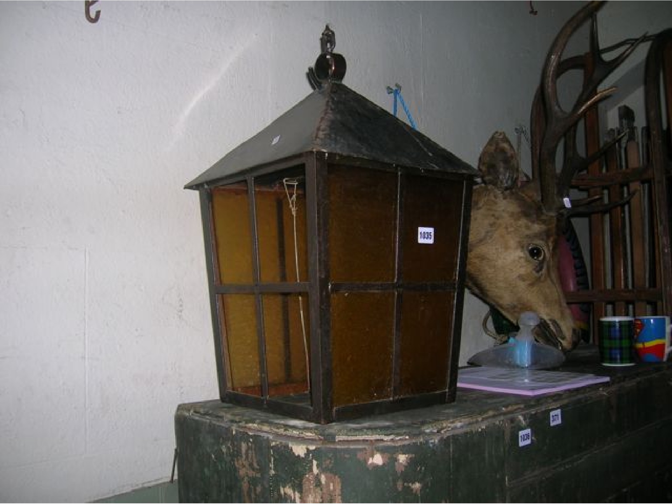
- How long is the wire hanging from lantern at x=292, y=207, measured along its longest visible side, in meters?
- The object referred to as the wire hanging from lantern at x=292, y=207 is roughly 0.368 m long.
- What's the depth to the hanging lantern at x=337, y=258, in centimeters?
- In camera coordinates, the hanging lantern at x=337, y=258 has a depth of 129.2 cm.
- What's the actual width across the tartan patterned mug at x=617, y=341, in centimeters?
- The breadth of the tartan patterned mug at x=617, y=341 is about 7.1 cm.
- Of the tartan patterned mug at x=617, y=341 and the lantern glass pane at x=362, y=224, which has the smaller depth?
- Of the two, the tartan patterned mug at x=617, y=341 and the lantern glass pane at x=362, y=224, the one nearest the camera is the lantern glass pane.
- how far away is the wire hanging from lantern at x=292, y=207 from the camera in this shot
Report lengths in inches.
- Measured from the camera, the wire hanging from lantern at x=292, y=207 is 59.4 in away.
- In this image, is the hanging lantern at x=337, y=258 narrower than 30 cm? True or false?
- false
